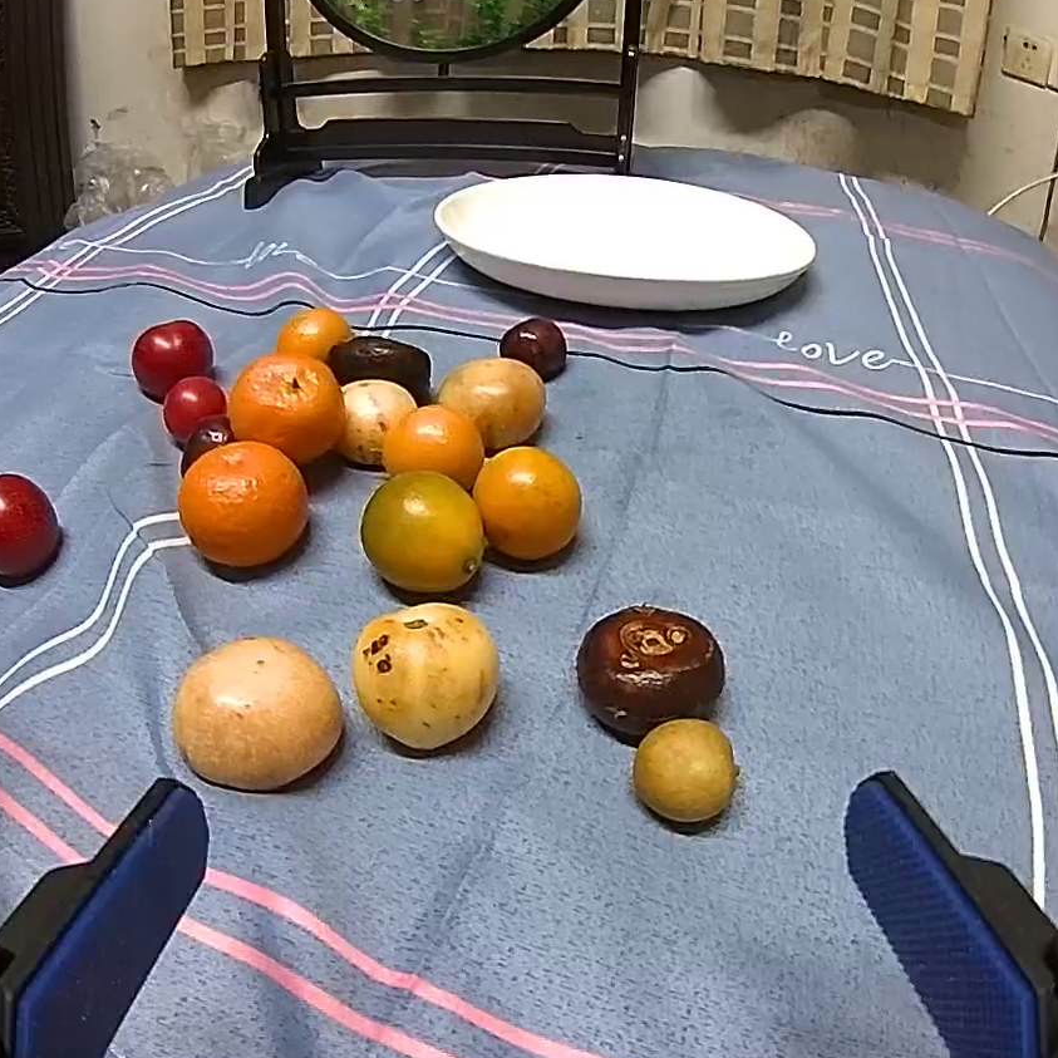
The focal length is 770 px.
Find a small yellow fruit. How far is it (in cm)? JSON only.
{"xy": [684, 769], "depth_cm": 18.0}
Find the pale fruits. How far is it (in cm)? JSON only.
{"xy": [257, 713], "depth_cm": 17.9}
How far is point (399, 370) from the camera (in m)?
0.32
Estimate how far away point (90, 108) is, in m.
1.33
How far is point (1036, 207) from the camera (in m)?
1.00
